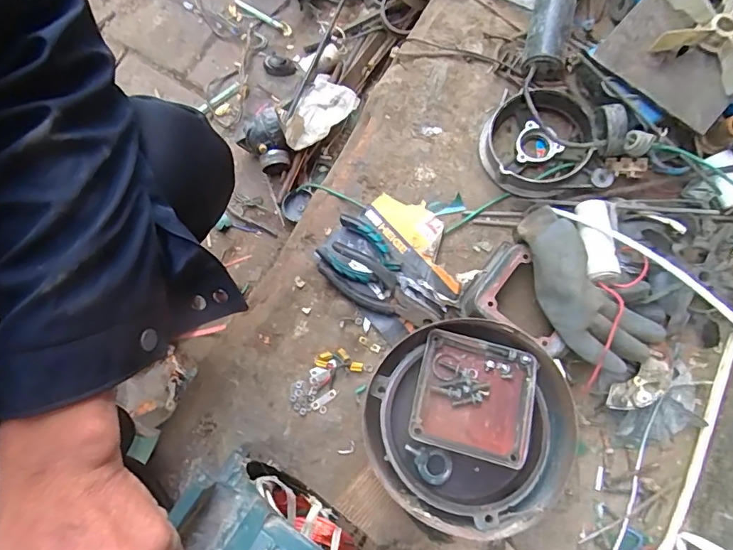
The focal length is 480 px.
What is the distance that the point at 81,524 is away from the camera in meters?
0.246

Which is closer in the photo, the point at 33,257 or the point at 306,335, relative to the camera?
the point at 33,257

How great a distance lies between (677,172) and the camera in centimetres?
60.0

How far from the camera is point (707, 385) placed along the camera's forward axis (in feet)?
1.839

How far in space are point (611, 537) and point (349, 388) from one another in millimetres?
318

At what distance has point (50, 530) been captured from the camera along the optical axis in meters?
0.241

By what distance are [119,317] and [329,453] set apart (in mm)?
333

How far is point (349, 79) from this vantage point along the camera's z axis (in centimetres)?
79.9

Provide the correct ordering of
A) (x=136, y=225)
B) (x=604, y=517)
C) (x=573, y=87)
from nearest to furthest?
(x=136, y=225) < (x=604, y=517) < (x=573, y=87)

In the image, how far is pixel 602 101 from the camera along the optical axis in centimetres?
57.7

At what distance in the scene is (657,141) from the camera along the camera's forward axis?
1.811 ft

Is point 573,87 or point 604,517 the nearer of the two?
point 604,517

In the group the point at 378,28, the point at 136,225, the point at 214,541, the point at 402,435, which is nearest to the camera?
the point at 136,225

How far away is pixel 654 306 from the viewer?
562mm

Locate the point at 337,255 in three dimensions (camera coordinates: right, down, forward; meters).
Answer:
(-0.036, -0.024, 0.591)

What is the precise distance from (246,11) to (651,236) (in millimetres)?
765

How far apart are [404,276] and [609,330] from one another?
8.74 inches

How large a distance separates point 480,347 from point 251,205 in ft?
1.488

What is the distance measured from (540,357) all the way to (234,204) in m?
0.521

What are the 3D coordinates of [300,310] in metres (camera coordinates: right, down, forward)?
(-0.081, 0.043, 0.582)

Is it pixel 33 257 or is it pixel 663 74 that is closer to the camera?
pixel 33 257

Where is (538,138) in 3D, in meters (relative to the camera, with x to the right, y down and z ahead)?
(0.216, -0.173, 0.620)

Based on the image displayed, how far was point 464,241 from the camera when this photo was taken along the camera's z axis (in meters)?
0.602
